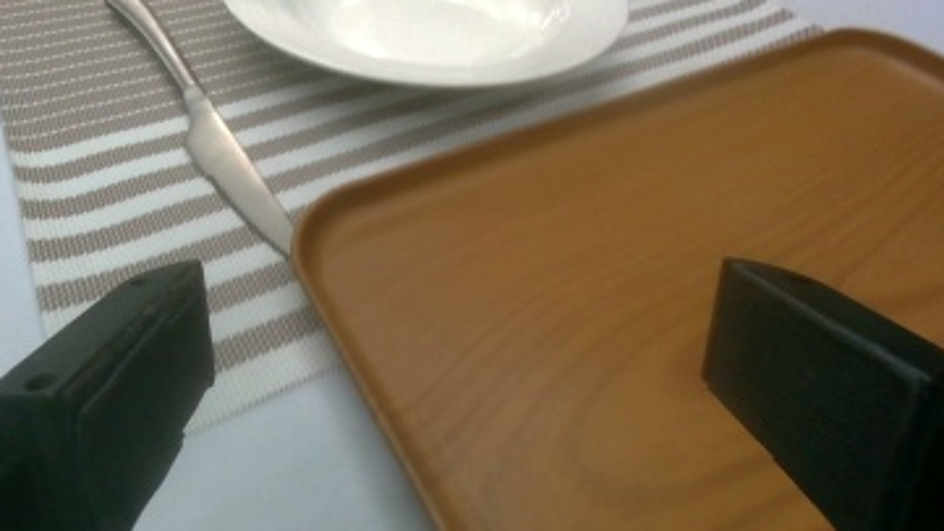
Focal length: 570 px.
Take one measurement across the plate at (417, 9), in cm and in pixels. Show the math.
Physical span ~ 19.2 cm
Opposite edges: (231, 10), (626, 10)
Span in pixels = 626 - 231 = 395 px
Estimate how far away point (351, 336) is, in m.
0.18
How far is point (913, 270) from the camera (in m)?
0.22
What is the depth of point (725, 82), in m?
0.30
